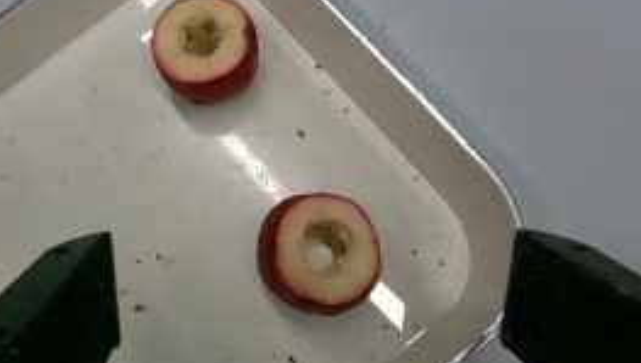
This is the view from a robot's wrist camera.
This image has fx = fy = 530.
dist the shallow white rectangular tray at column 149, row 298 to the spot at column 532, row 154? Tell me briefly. That's roughly 114 mm.
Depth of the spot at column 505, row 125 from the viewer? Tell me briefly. That's 160 mm.
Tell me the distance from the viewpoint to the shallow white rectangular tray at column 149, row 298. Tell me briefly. Approximately 139 mm.
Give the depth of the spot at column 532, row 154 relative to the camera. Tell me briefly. It's roughly 157 mm from the lens.
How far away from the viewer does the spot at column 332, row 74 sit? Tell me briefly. It's roughly 158 mm from the lens.
